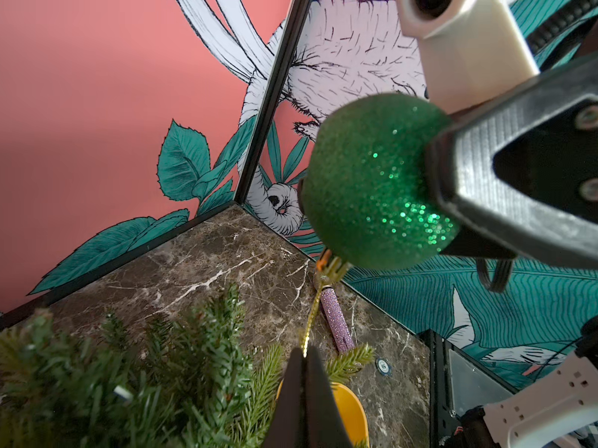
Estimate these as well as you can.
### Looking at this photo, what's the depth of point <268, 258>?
711mm or so.

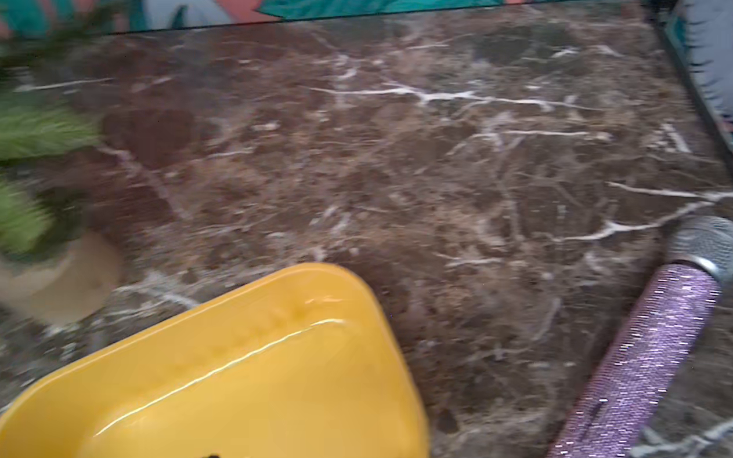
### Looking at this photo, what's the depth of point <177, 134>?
461mm or so.

